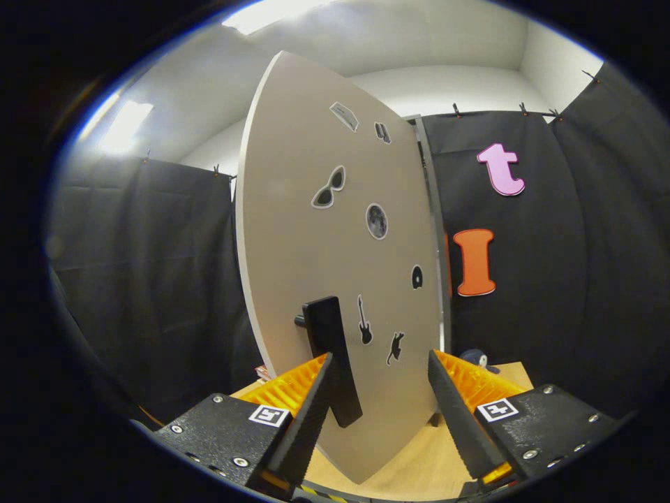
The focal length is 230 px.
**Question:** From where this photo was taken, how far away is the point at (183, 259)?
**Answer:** 113.6 centimetres or so.

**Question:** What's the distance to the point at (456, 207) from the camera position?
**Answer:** I'd say 78.1 centimetres.

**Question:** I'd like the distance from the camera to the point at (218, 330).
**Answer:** It's roughly 118.7 centimetres from the lens.

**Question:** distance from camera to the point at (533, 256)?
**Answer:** Approximately 61.3 centimetres.

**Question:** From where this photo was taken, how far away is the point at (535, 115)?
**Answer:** Roughly 53.5 centimetres from the viewpoint.

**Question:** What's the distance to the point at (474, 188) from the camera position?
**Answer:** The point at (474, 188) sits about 74.1 centimetres away.

